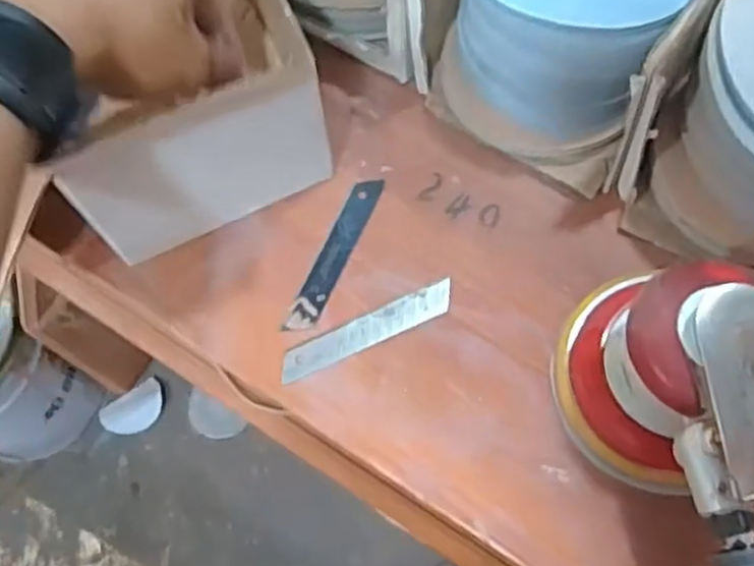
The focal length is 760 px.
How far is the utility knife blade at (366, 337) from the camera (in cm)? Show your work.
Endpoints: (282, 370), (451, 292)
Actual size ≈ 10.1 cm
Apparent size = √((451 - 282)² + (370 - 292)²) = 186 px
Depth = focal length × actual size / apparent size = 760 × 10.1 / 186 = 41.3 cm
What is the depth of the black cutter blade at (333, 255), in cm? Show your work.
Endpoints: (374, 178), (295, 330)
Actual size ≈ 9.7 cm
Apparent size = √((374 - 295)² + (330 - 178)²) = 171 px
Depth = focal length × actual size / apparent size = 760 × 9.7 / 171 = 43.1 cm
